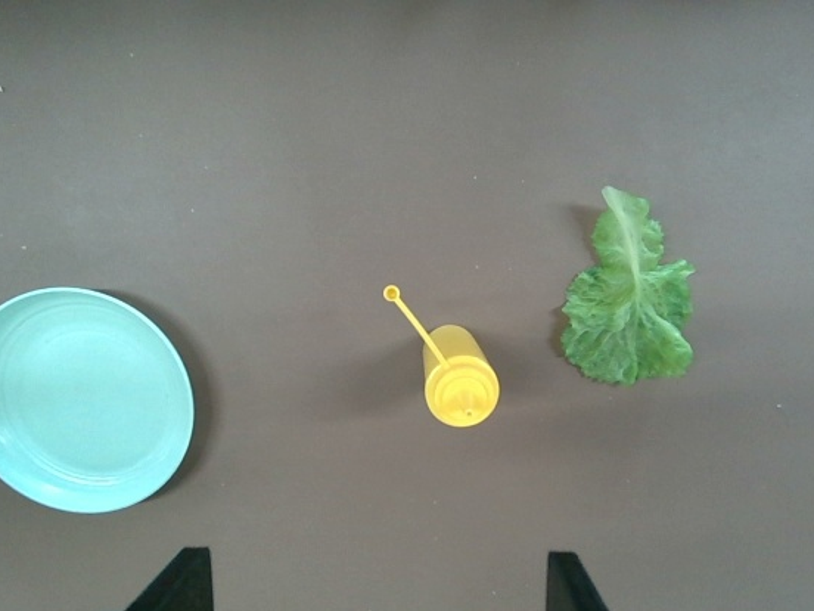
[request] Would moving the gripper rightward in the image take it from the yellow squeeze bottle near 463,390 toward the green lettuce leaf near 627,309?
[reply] yes
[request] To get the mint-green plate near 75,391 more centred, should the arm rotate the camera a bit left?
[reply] yes
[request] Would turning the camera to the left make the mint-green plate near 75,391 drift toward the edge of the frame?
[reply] no
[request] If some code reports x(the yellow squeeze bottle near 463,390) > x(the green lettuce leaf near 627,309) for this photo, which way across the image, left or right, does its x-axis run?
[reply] left
